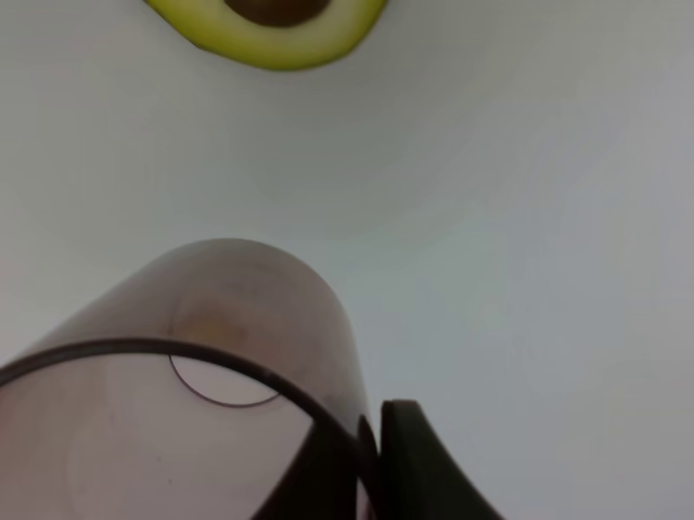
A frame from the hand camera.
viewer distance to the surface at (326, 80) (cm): 24.2
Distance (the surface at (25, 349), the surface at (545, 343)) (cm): 21.3
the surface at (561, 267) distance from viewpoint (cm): 25.8
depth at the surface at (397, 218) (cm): 25.6
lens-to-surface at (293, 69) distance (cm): 22.8
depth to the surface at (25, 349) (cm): 27.6
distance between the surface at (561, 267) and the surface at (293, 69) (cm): 12.6
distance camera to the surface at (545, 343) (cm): 26.7
